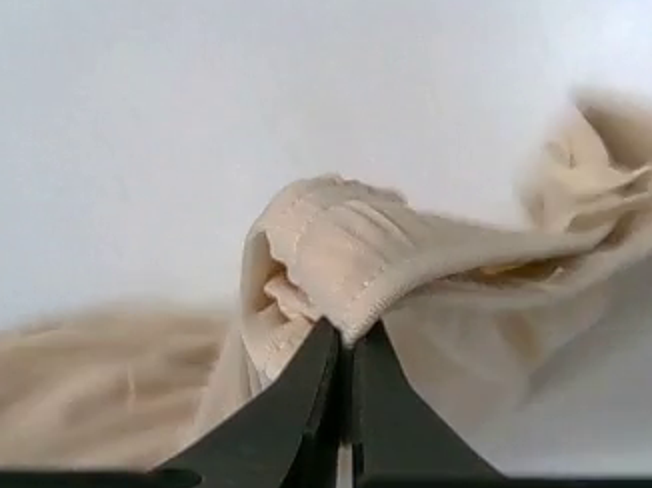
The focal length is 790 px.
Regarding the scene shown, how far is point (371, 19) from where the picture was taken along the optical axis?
447mm

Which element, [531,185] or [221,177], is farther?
[221,177]

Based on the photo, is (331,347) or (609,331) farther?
(609,331)

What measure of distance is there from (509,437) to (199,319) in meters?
0.233

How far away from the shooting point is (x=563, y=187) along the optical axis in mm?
367

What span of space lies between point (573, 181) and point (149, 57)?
33.1 centimetres

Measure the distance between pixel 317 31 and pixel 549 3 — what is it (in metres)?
0.147

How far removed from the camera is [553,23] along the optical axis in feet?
1.253

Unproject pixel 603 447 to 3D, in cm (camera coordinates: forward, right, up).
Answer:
(37.6, 13.7, -10.0)

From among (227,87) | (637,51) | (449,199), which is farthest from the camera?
(227,87)

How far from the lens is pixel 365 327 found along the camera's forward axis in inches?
5.37

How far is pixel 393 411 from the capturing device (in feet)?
0.316

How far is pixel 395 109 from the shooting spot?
44.1 centimetres

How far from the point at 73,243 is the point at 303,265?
50.9 centimetres

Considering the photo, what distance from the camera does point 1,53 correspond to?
678mm

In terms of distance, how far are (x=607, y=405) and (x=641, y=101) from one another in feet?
0.483

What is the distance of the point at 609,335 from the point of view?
0.371 metres

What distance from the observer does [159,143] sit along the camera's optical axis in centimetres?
56.3

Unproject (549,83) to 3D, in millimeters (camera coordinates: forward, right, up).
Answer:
(384, 112, 80)

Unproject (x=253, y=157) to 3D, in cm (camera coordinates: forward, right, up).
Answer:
(50.9, -4.6, 5.6)

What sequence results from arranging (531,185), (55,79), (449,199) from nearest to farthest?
(531,185) < (449,199) < (55,79)

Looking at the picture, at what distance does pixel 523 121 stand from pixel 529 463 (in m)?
0.177

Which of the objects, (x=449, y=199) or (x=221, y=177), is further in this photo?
(x=221, y=177)
